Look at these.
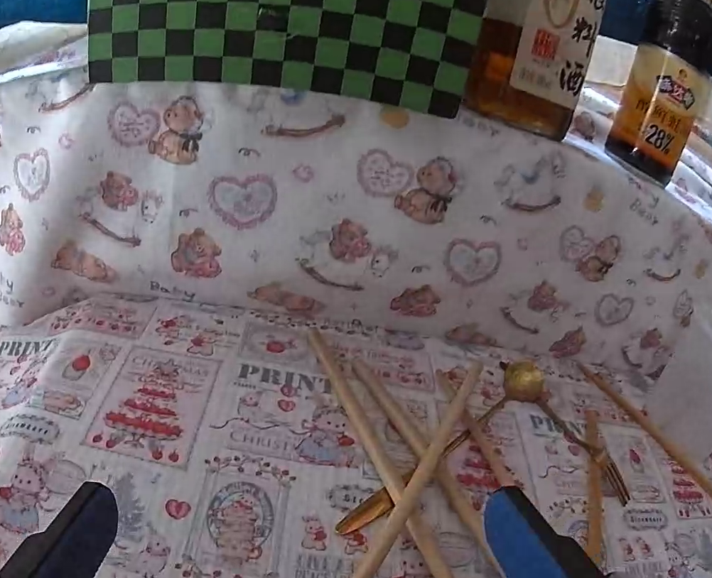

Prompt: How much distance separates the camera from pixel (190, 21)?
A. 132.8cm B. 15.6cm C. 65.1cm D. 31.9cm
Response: B.

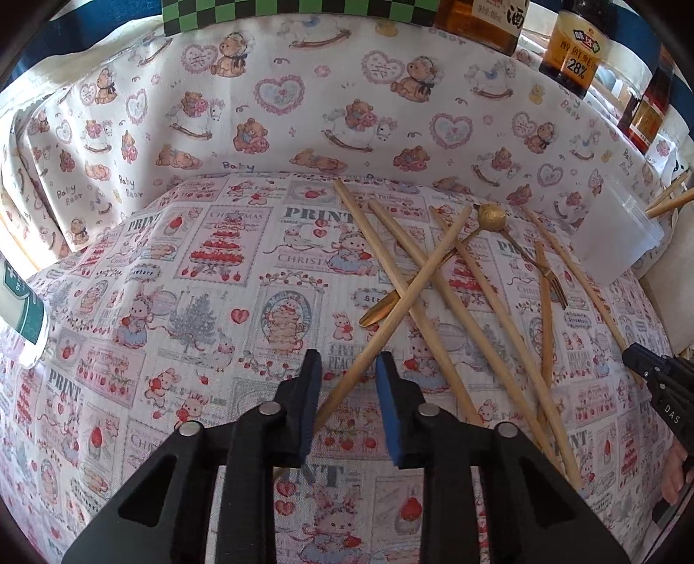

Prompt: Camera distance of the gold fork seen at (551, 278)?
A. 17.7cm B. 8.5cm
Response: A.

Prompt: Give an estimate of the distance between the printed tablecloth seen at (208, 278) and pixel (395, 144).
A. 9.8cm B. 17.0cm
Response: B.

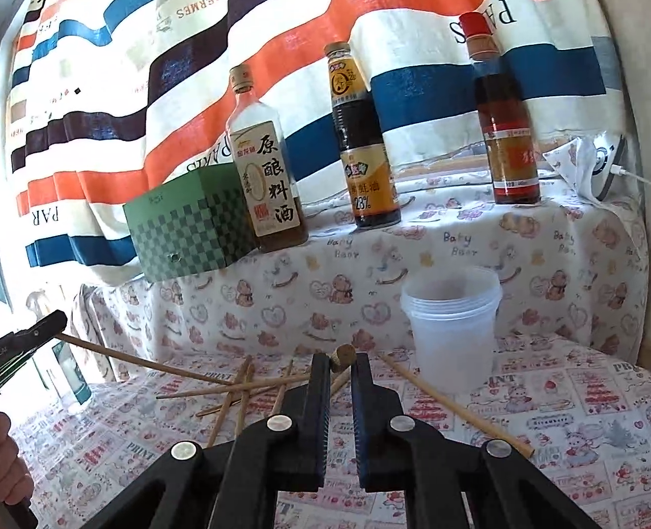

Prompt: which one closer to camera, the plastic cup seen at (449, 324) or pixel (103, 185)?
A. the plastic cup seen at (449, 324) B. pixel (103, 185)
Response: A.

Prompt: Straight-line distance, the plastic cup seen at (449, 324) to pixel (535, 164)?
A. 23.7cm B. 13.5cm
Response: A.

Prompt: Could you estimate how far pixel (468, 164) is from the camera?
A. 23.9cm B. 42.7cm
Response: B.

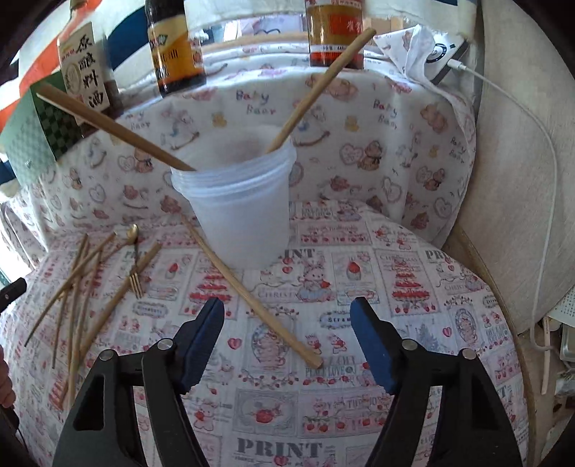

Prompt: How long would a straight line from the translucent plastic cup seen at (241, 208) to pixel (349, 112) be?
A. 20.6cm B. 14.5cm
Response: B.

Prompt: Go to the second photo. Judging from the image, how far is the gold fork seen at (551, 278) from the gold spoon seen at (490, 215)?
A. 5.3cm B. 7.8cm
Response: B.

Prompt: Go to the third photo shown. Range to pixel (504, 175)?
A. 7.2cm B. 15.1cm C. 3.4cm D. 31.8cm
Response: D.

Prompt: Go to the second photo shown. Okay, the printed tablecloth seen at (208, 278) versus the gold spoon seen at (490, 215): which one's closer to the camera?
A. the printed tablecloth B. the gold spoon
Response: A.

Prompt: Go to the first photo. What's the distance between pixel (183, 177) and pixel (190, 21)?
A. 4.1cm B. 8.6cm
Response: B.

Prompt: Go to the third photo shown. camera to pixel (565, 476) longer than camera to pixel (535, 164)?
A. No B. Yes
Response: A.

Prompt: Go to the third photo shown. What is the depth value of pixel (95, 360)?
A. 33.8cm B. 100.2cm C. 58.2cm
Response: C.

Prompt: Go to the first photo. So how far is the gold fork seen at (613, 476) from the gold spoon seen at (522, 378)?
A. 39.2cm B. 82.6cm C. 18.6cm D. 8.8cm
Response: D.

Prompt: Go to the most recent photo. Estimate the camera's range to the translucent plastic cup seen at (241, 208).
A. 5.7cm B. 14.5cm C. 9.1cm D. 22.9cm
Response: B.

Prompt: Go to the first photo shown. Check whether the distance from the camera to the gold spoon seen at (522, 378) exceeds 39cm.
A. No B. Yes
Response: A.

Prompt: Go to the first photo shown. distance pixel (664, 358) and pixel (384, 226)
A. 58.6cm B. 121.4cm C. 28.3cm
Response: C.

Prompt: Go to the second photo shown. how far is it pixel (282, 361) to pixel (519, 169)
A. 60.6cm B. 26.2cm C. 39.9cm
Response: B.

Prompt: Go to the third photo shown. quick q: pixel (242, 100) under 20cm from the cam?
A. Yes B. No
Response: B.

